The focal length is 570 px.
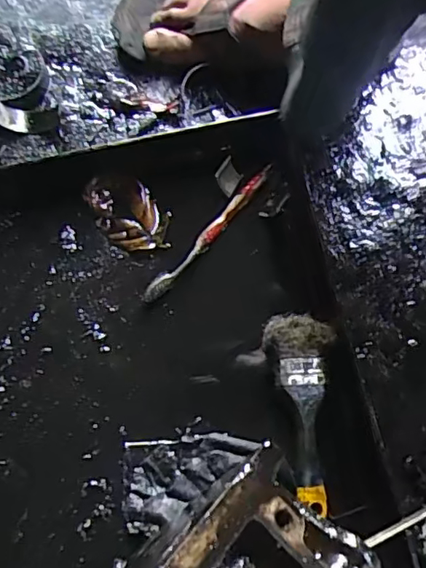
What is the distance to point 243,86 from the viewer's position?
55.5cm

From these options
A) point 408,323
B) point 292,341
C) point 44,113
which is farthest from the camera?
point 44,113

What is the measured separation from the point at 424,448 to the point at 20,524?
0.33 metres

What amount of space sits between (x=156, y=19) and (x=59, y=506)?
455 millimetres

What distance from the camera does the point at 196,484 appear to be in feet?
1.49

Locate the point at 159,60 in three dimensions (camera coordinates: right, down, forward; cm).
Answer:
(-5.3, -21.8, 55.6)

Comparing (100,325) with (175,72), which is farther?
(175,72)

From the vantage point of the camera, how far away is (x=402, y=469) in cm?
47.4

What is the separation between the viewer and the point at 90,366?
479mm

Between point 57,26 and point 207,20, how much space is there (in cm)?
17.1

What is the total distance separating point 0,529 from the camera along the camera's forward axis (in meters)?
0.45

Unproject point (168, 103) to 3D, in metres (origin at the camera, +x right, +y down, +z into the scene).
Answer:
(-0.043, -0.176, 0.552)

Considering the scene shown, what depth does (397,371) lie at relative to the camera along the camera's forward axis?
49.5 centimetres

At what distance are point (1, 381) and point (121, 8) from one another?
38.0 centimetres

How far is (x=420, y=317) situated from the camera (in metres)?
0.50

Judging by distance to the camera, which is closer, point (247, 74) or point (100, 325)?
point (100, 325)

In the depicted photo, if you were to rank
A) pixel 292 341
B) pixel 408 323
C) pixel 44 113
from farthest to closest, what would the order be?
pixel 44 113, pixel 408 323, pixel 292 341

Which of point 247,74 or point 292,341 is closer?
point 292,341

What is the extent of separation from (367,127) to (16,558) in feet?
1.58

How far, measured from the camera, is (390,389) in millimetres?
492

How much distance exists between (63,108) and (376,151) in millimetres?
307

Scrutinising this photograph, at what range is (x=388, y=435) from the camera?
483mm

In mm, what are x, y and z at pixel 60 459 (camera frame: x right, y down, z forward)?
(-123, 141, 462)
